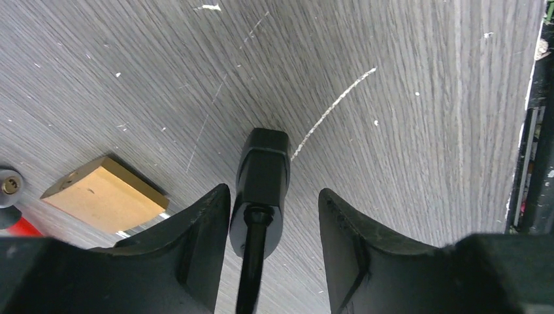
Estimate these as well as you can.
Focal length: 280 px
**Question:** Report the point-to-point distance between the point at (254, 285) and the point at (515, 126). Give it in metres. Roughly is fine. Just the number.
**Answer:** 0.15

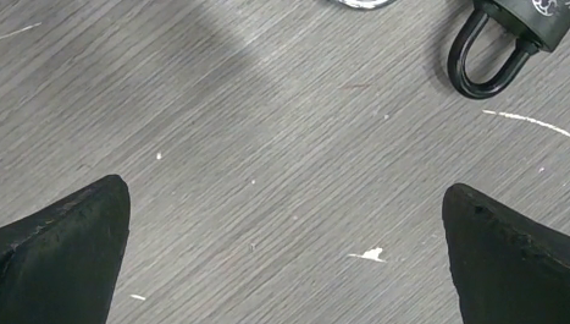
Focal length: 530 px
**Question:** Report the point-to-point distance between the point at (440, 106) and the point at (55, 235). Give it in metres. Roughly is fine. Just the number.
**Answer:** 0.21

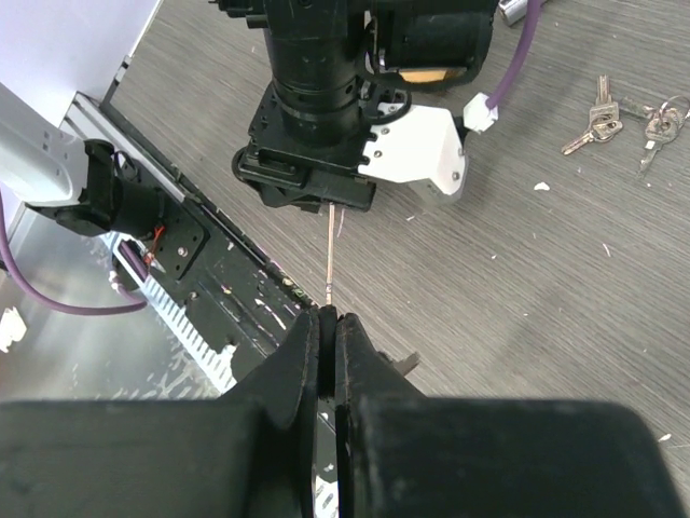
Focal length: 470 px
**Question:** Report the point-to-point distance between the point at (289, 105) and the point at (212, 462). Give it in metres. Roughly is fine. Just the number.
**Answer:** 0.28

